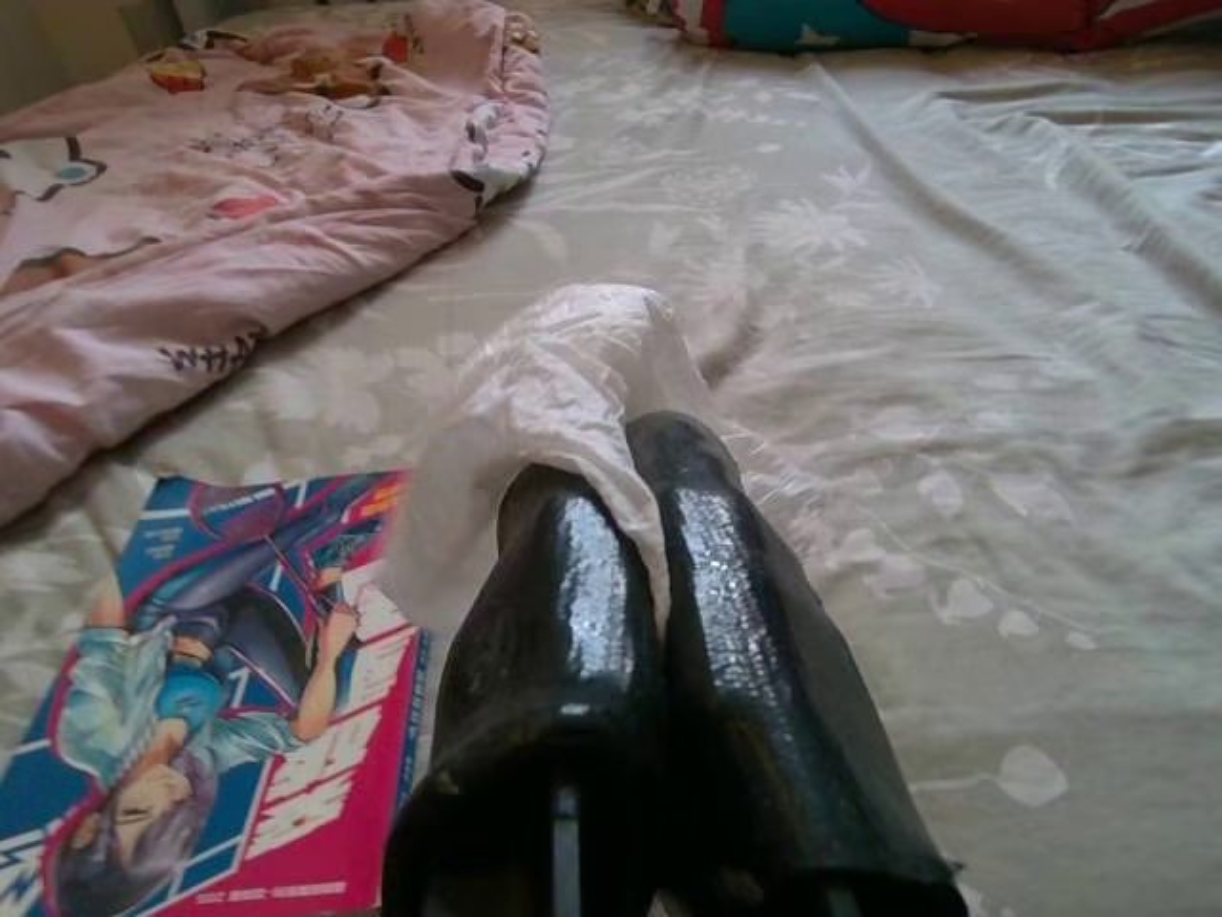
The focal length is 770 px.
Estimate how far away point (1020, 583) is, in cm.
33.5
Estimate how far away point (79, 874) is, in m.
0.257
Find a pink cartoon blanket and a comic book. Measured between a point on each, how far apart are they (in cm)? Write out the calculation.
Pink cartoon blanket: pixel (197, 199), depth ≈ 67.7 cm
Comic book: pixel (214, 755), depth ≈ 28.7 cm
Offset in the image plane ≈ 40.2 cm
Depth offset = 67.7 - 28.7 = 39.0 cm
Distance = sqrt(offset in the image plane^2 + depth offset^2) = sqrt(40.2^2 + 39.0^2) = 56.0 cm
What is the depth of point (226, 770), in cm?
28.2
